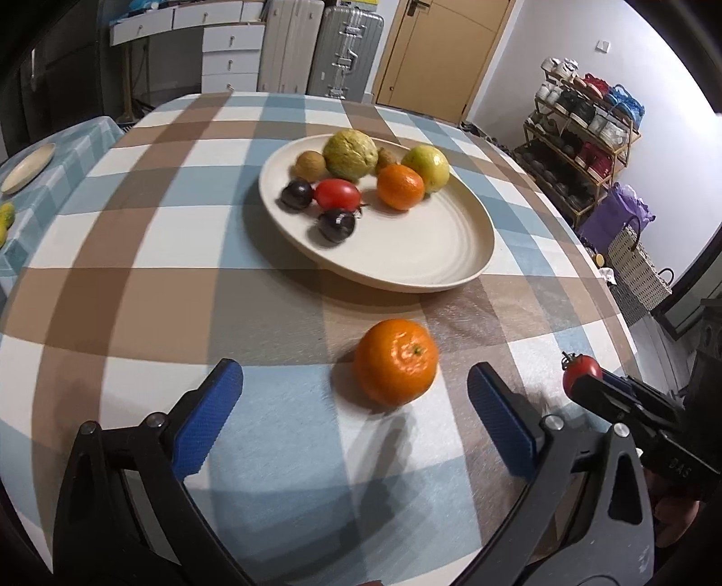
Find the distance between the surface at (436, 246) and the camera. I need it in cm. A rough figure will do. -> 28
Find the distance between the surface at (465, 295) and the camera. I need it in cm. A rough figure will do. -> 26
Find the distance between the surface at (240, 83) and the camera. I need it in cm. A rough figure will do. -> 146
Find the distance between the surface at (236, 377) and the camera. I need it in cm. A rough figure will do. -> 10
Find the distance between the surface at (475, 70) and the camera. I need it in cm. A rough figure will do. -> 230
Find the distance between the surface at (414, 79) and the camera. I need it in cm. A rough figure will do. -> 240
